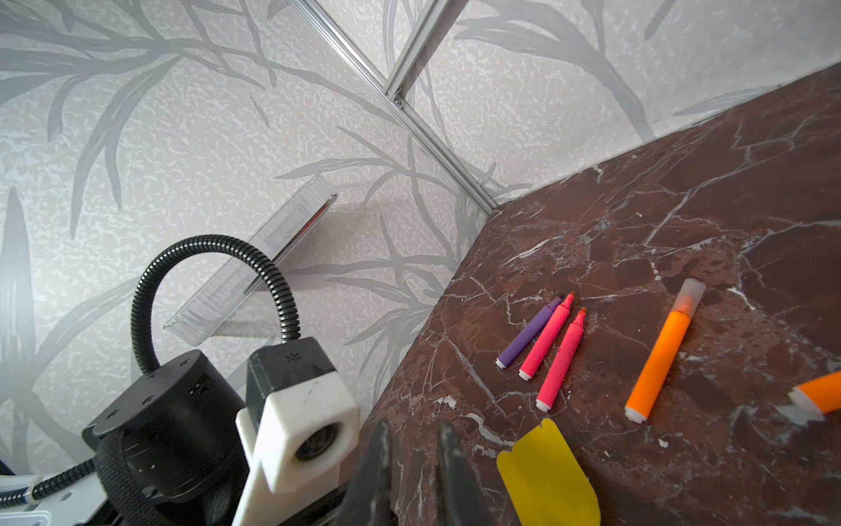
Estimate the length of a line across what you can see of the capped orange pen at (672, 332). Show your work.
True size ≈ 13.6 cm
Endpoints: (632, 421), (696, 279)
Apparent size = sqrt((696 - 632)^2 + (421 - 279)^2) = 156 px
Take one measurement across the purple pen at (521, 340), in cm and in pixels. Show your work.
True size ≈ 12.0 cm
Endpoints: (498, 366), (561, 297)
Apparent size = sqrt((561 - 498)^2 + (366 - 297)^2) = 93 px
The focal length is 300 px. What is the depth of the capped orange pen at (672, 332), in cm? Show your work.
Distance from the camera = focal length * true size / apparent size = 300 * 13.6 / 156 = 26.2 cm
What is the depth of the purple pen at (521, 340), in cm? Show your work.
Distance from the camera = focal length * true size / apparent size = 300 * 12.0 / 93 = 38.7 cm
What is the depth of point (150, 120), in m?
0.566
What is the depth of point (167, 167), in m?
0.570
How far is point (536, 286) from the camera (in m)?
0.458
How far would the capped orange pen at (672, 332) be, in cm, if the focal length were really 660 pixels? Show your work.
Distance from the camera = focal length * true size / apparent size = 660 * 13.6 / 156 = 57.5 cm
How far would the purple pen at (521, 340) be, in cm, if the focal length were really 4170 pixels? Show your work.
Distance from the camera = focal length * true size / apparent size = 4170 * 12.0 / 93 = 538.1 cm
